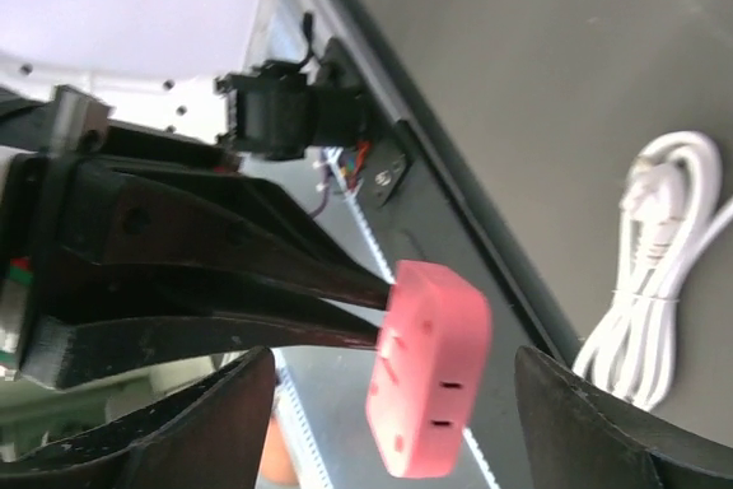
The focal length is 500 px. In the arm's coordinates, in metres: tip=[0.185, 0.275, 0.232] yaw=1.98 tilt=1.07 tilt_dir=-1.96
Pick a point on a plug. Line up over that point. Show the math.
Plug: pixel (425, 366)
Going straight down, the gripper lands at: (415, 350)
Offset right in the image ≈ 0.008 m
Offset up in the image ≈ -0.001 m
Image right, in the arm's axes = (cos(yaw), sin(yaw)) = (cos(1.98), sin(1.98)) = (-0.398, 0.917)
Image up, in the arm's axes = (-sin(yaw), cos(yaw)) = (-0.917, -0.398)
Move = offset right · image right + offset up · image up = 0.008 · (-0.398, 0.917) + (-0.001) · (-0.917, -0.398) = (-0.002, 0.008) m
Target = tip + move = (0.185, 0.275) + (-0.002, 0.008) = (0.183, 0.283) m
Length of the move = √((-0.002)² + 0.008²) = 0.008 m
Lined up already (within 0.02 m)? 0.008 < 0.02, so yes
